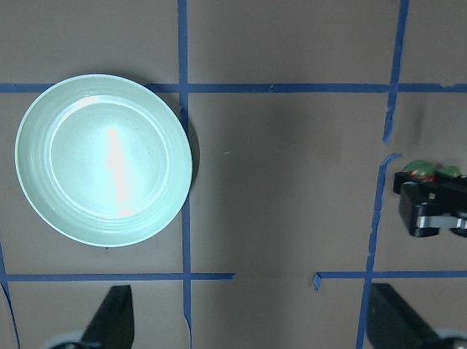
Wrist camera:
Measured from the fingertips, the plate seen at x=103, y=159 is 34.6 centimeters away.
